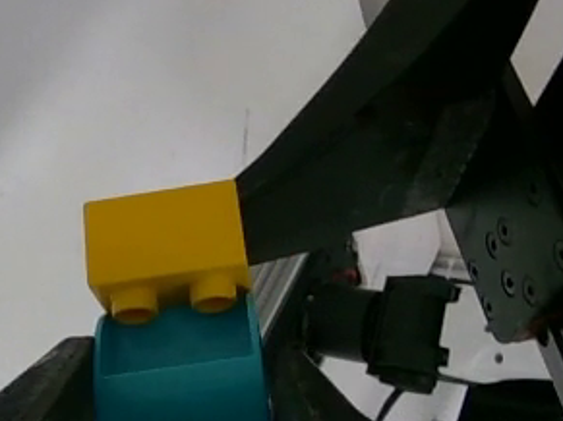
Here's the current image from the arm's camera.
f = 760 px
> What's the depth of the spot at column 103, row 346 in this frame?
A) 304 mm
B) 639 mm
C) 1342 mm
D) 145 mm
D
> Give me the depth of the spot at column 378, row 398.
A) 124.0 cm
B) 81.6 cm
B
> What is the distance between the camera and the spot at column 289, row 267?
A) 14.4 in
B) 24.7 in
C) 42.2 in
B
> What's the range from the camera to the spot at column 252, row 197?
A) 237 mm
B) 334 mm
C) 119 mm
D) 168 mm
D
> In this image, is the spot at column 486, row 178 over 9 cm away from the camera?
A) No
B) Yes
B
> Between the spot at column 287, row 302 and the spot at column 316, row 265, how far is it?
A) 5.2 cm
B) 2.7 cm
A
